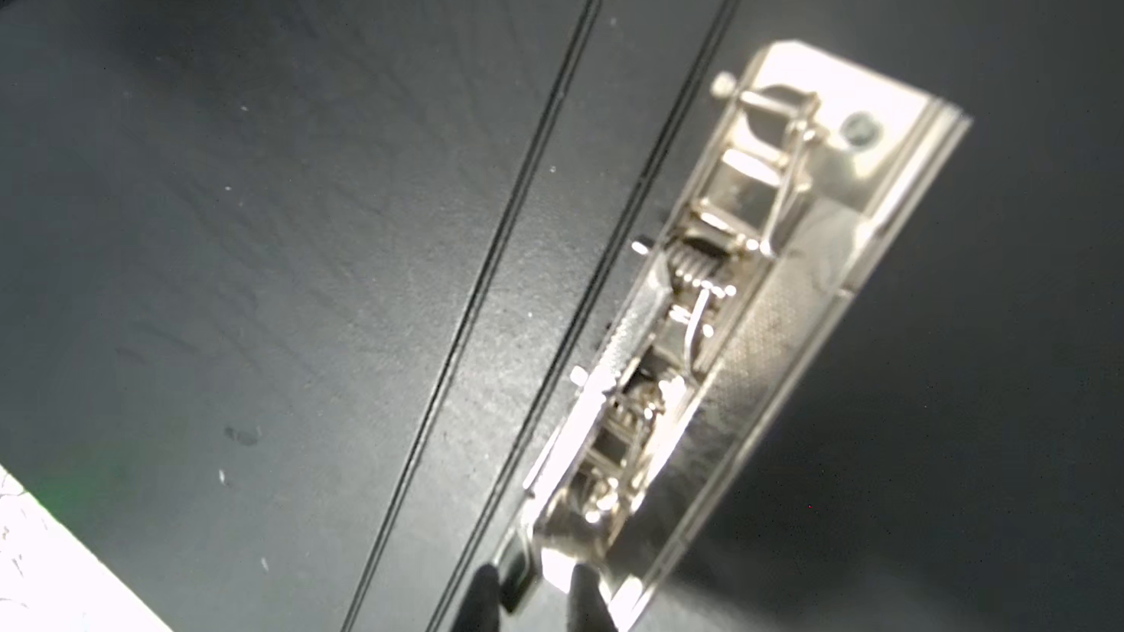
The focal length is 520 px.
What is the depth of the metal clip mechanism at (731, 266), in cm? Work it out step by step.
Actual size ~ 10.3 cm
Edge pixels: (516, 589), (865, 68)
Size in the image = sqrt((865 - 516)**2 + (589 - 68)**2) = 627 px
Distance from the camera = focal length * actual size / size in the image = 520 * 10.3 / 627 = 8.5 cm
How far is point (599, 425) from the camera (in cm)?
9.3
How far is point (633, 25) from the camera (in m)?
0.083
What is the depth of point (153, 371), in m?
0.143
